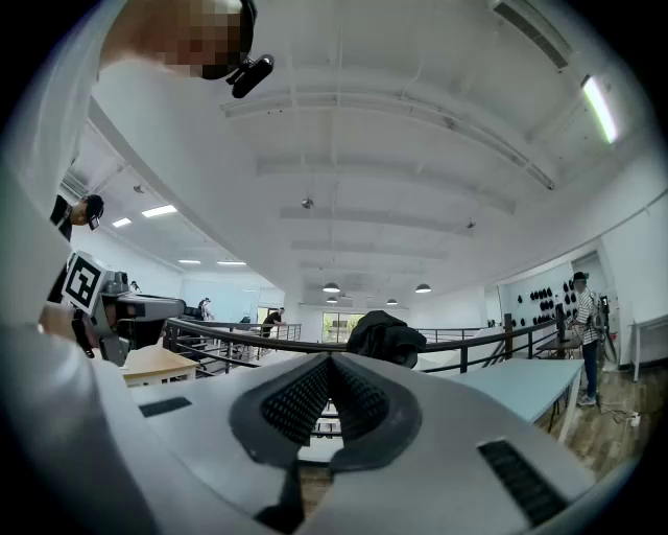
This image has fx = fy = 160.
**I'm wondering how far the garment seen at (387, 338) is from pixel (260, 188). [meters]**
3.26 m.

